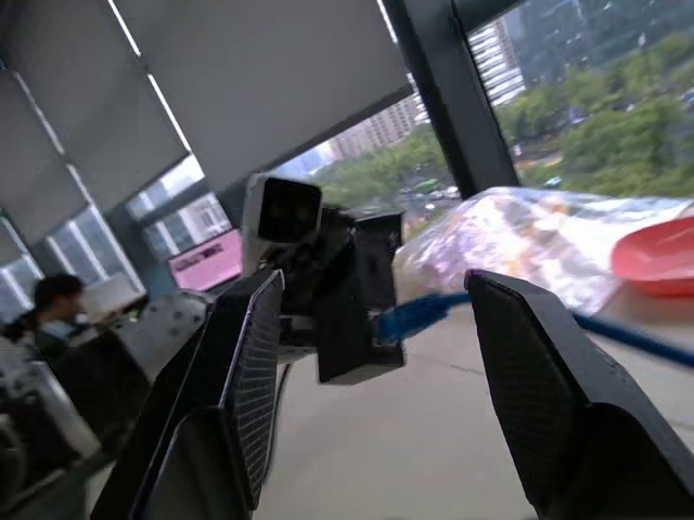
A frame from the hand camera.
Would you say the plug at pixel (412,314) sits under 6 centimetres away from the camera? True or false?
False.
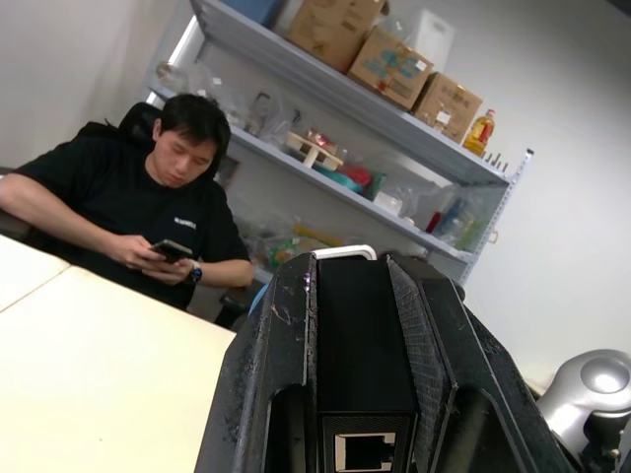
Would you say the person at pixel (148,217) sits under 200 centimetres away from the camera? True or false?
True.
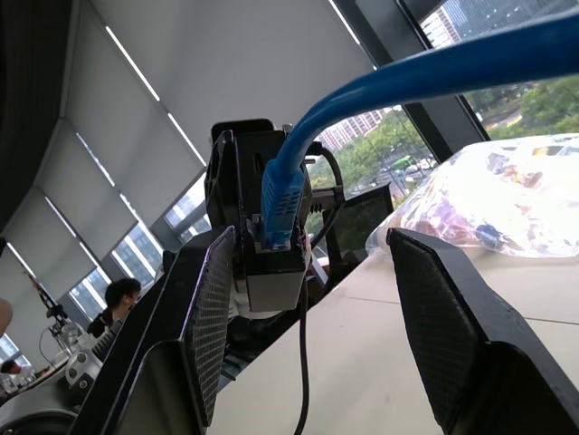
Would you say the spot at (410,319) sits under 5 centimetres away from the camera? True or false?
False.
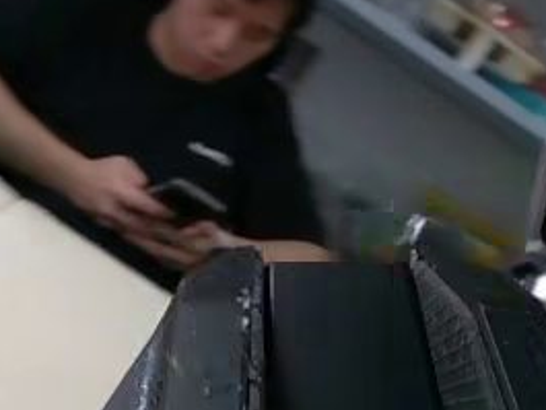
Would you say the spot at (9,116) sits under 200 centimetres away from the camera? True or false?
True.
